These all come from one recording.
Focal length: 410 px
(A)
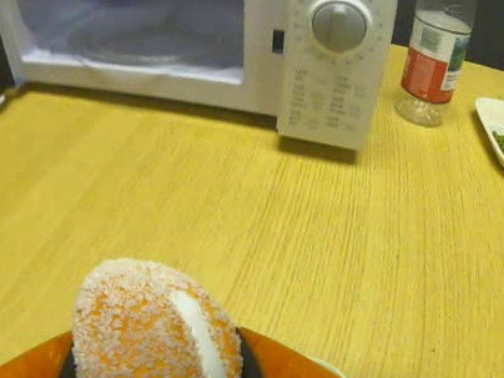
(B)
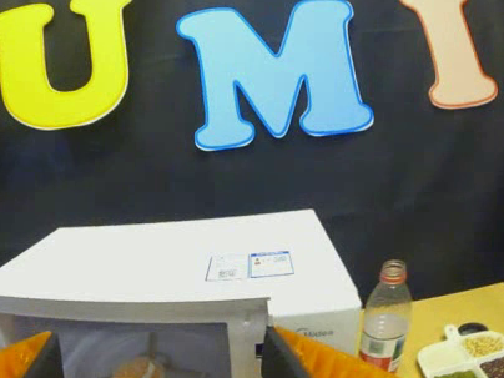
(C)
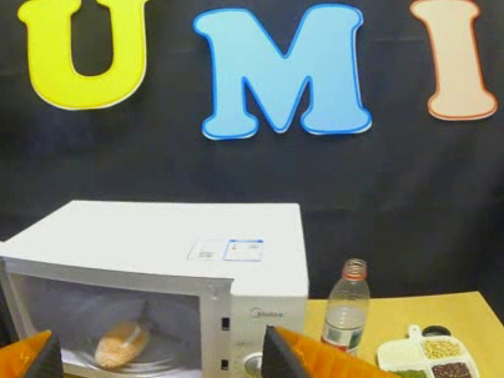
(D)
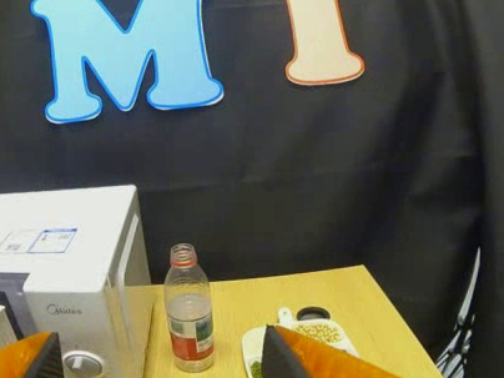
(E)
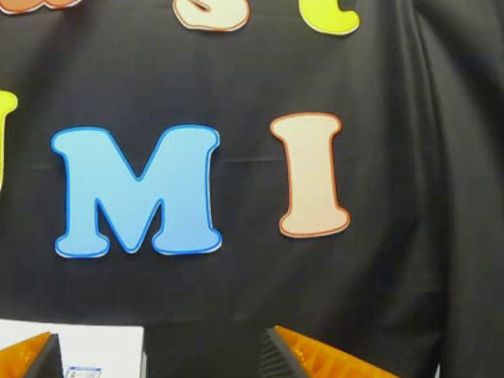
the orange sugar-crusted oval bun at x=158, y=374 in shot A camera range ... 0.101 meters
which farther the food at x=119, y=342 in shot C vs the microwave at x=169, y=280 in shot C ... the food
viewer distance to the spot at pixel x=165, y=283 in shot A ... 0.121 meters
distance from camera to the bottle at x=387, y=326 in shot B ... 0.434 meters
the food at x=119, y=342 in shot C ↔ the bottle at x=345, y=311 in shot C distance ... 0.309 meters
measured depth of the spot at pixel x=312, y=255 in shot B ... 0.423 meters
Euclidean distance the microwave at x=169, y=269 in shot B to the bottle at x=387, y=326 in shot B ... 0.267 meters
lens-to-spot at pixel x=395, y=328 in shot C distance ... 0.643 meters
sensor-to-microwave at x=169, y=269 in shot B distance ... 0.402 meters
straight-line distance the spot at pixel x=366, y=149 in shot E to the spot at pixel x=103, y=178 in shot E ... 0.582 meters
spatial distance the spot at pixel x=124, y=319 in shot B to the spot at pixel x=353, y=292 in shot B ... 0.204 meters
